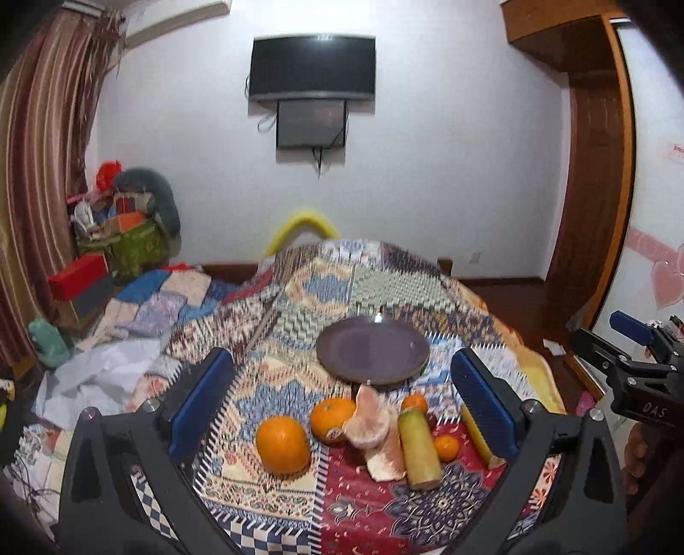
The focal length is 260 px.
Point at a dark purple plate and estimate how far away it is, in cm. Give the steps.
Location: (371, 351)
Opposite edges: (316, 339), (427, 361)
Size in pixels = √((427 − 316)² + (361 − 339)²) = 113 px
Physical size ≈ 19.2 cm
Distance from the camera = focal length × physical size ÷ size in pixels = 260 × 19.2 ÷ 113 = 44.2 cm
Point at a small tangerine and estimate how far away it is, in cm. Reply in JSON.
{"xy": [447, 447], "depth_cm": 23.2}
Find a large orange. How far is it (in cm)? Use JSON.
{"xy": [284, 445], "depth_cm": 21.5}
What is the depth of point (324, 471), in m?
0.227
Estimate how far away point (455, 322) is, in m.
0.521
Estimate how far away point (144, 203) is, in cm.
123.5
